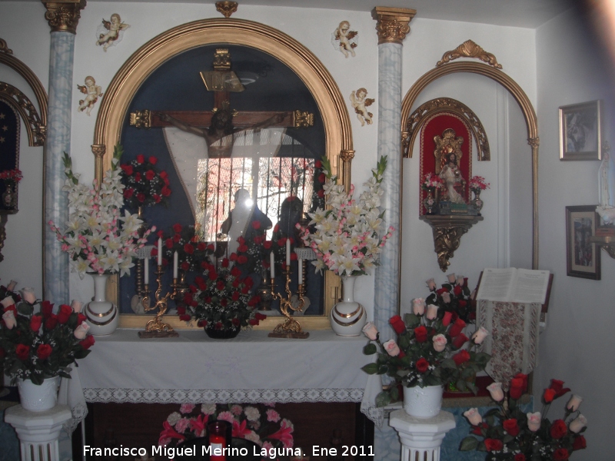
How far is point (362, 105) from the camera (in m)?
4.81
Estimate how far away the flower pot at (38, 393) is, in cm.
367.6
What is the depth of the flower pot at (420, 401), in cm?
361.5
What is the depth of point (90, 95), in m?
4.69
